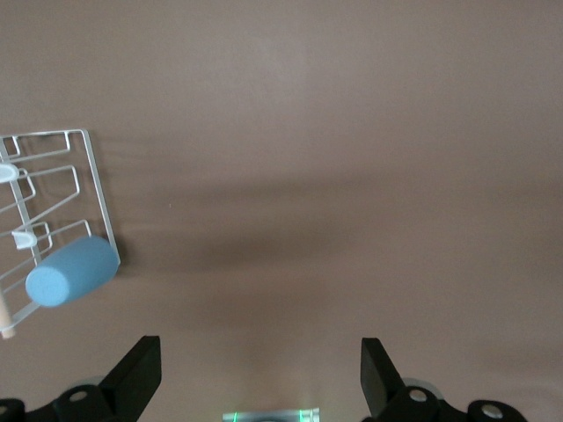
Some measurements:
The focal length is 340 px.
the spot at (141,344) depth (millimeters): 149
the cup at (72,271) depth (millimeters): 439
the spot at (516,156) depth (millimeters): 544
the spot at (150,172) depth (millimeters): 535
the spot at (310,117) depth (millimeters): 518
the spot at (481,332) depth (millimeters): 637
